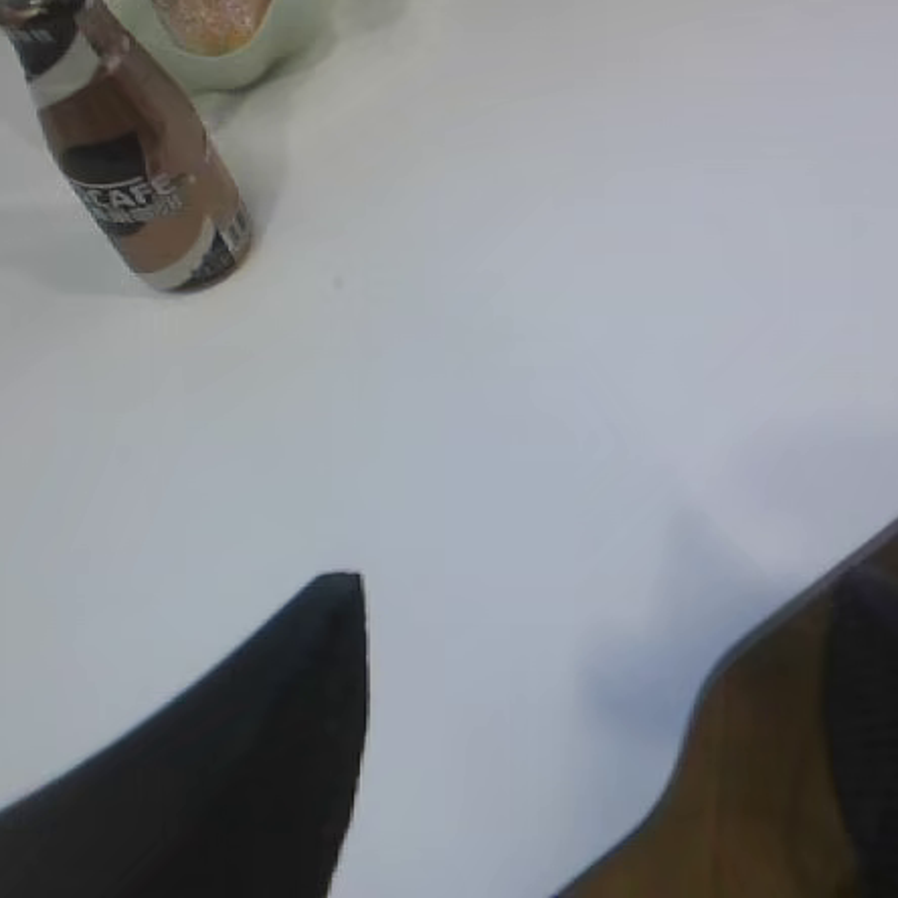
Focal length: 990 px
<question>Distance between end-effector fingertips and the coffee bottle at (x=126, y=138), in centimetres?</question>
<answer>Measured at the fingertips, my distance to the coffee bottle at (x=126, y=138) is 33.9 centimetres.</answer>
